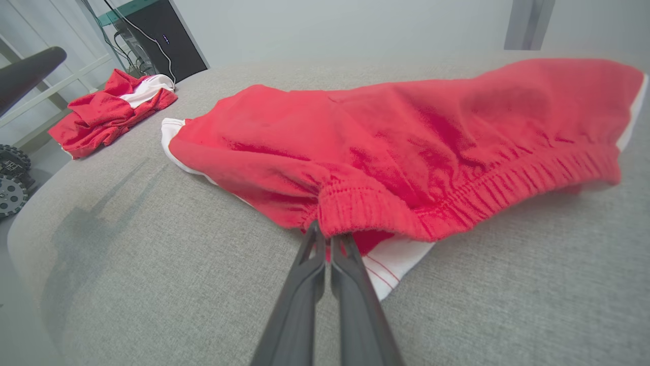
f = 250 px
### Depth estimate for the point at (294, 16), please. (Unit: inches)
25.8 inches

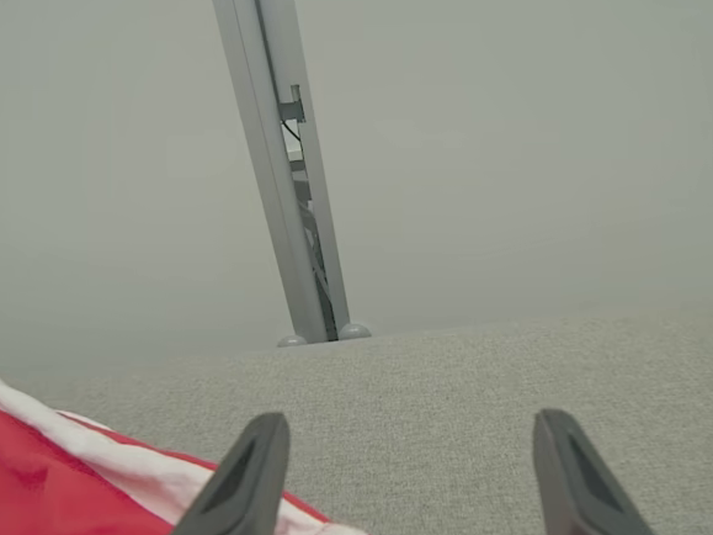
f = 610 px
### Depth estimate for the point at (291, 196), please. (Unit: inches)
26.6 inches

